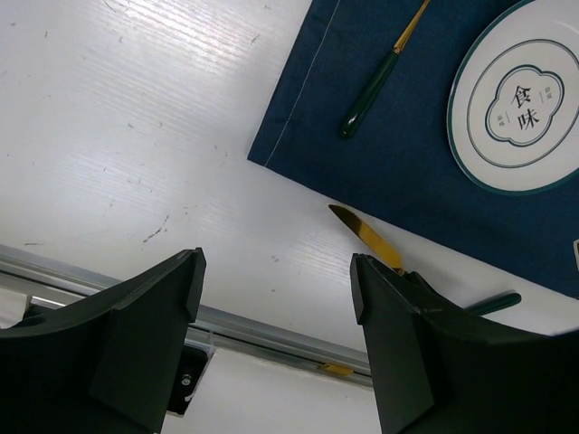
* **knife blade in view:** Yes
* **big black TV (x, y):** Not in view
